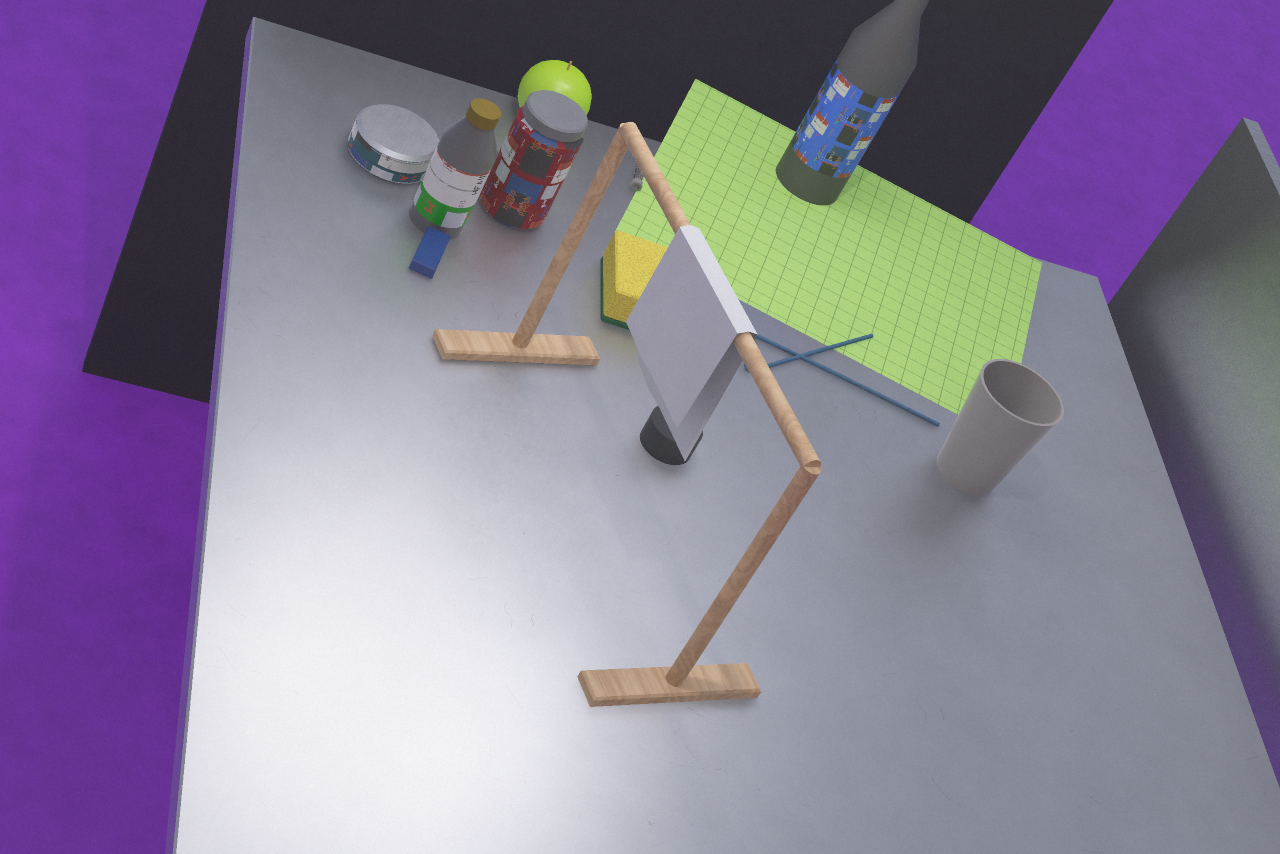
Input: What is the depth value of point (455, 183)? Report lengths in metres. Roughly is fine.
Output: 2.0m
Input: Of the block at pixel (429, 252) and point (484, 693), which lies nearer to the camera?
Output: point (484, 693)
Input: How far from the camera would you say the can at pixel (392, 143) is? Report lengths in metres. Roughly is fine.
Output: 2.1m
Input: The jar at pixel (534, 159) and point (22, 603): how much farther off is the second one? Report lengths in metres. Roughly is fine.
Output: 0.6m
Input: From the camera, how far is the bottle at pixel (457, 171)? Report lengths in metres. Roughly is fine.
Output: 2.0m
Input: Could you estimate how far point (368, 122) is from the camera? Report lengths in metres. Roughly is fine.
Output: 2.1m
